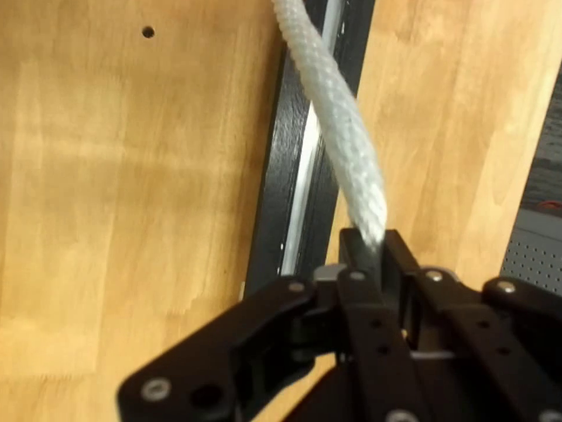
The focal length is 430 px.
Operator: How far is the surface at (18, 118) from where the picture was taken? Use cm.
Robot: 34 cm.
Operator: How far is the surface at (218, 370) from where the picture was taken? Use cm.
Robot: 9 cm.
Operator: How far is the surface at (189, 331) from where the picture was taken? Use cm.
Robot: 42 cm.
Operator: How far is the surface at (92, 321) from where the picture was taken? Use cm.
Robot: 39 cm.
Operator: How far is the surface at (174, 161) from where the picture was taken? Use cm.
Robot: 38 cm.
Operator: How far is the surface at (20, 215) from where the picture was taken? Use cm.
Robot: 35 cm.
